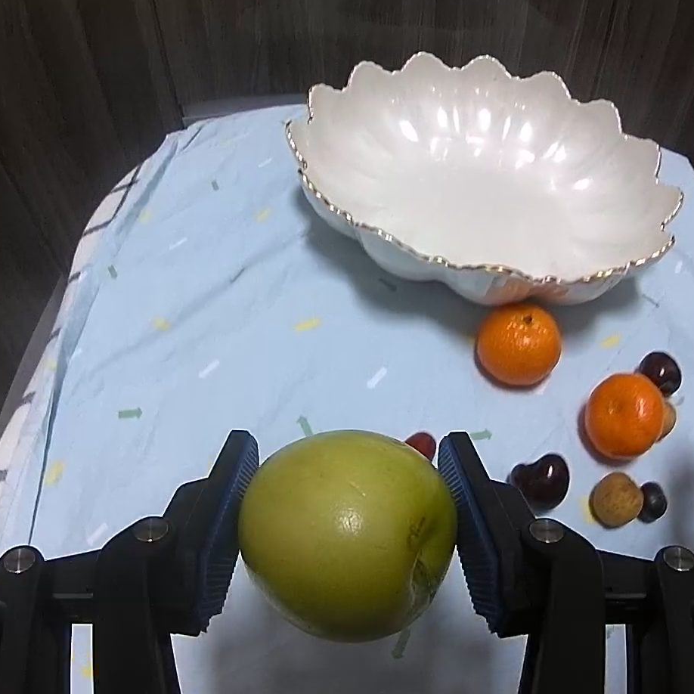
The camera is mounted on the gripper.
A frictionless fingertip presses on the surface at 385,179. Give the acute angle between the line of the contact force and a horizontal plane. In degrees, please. 75
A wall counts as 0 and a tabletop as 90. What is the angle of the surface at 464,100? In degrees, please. 44
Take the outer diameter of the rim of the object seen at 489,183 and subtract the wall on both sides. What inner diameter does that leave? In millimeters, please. 272
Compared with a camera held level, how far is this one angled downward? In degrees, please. 56
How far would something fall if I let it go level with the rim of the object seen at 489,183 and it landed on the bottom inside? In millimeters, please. 64
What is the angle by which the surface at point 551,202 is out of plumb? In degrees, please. 84
